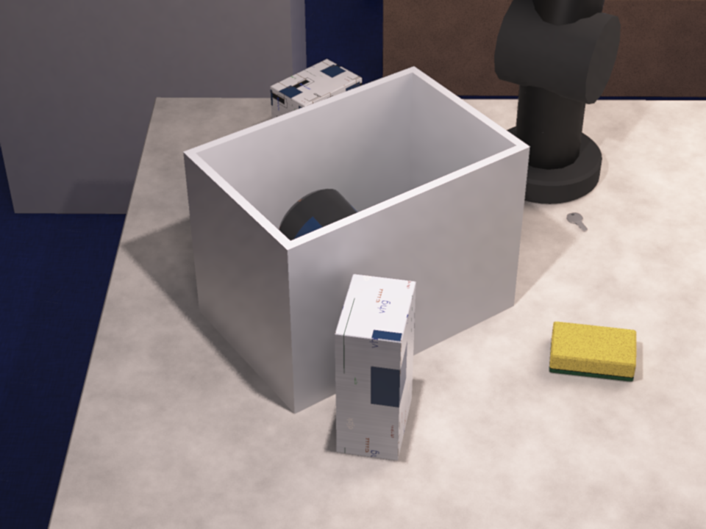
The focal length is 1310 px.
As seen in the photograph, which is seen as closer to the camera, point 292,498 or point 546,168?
point 292,498

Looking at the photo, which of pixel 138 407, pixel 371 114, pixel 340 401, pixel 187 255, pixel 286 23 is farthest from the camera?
pixel 286 23

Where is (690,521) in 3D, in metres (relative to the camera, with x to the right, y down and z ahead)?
(0.324, 0.247, 1.257)

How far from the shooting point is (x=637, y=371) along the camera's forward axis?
55.83 inches

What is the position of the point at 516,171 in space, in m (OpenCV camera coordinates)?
(0.172, -0.098, 1.373)

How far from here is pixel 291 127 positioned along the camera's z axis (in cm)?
141.6

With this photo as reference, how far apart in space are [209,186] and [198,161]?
32 millimetres

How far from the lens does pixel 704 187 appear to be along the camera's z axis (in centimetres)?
168.2

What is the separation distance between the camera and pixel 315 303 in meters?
1.296

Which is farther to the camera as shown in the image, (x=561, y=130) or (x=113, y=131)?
(x=113, y=131)

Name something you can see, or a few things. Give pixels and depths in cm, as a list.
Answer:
- sponge (593, 351): 140.5 cm
- box (374, 366): 124.1 cm

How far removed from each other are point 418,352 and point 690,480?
12.65 inches

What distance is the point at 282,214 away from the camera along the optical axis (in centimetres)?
148.0

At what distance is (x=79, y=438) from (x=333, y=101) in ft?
1.479

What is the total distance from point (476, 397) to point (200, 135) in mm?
606

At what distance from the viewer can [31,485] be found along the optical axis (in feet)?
7.617

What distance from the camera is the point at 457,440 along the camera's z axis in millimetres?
1340

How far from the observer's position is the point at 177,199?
1.665 metres
